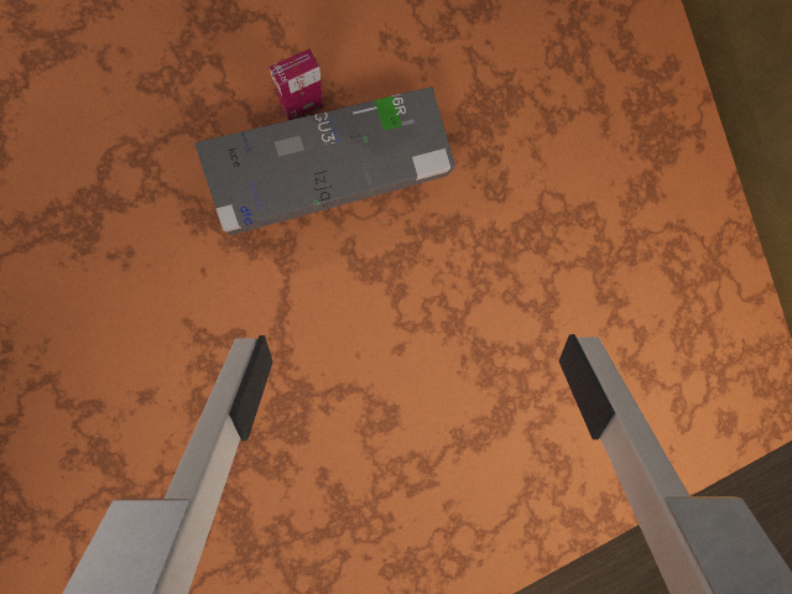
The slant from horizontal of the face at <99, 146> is 0 degrees.
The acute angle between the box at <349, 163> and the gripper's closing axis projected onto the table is 17 degrees.
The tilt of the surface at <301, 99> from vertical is 0 degrees.
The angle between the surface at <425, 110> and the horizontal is 0 degrees.
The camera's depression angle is 81 degrees.
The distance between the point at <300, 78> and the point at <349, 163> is 73 mm.
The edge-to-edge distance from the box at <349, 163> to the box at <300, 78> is 10 mm.
